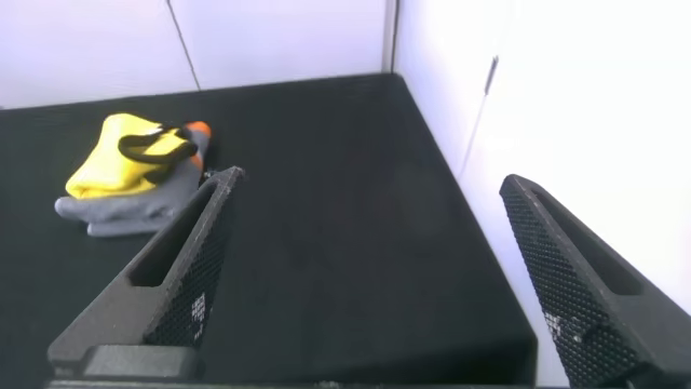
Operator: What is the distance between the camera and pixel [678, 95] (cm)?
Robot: around 21.6 cm
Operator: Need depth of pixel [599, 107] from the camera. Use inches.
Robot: around 10.7 in
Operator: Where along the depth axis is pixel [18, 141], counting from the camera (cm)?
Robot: around 64.4 cm
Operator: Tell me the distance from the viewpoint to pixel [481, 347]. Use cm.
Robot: around 37.6 cm
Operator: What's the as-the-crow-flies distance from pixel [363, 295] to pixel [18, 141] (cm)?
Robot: around 70.2 cm
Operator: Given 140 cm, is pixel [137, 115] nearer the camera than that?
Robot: yes
